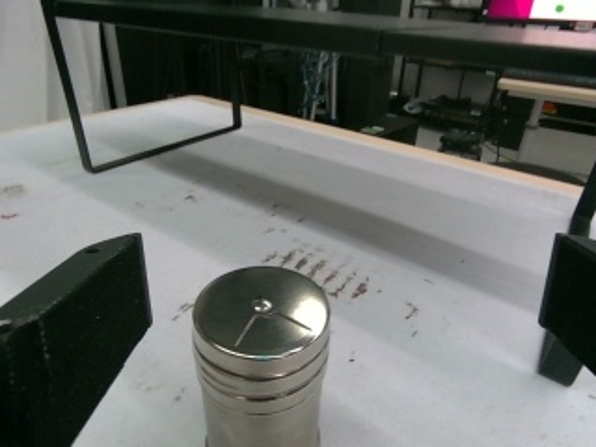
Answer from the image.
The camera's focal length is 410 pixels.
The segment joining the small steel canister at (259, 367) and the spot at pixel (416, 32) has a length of 16 centimeters.
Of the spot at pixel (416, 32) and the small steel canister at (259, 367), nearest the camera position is the small steel canister at (259, 367).
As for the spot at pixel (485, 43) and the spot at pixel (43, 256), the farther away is the spot at pixel (43, 256).
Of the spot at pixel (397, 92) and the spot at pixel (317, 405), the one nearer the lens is the spot at pixel (317, 405).
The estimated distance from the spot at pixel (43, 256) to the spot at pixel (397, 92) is 321 centimeters.
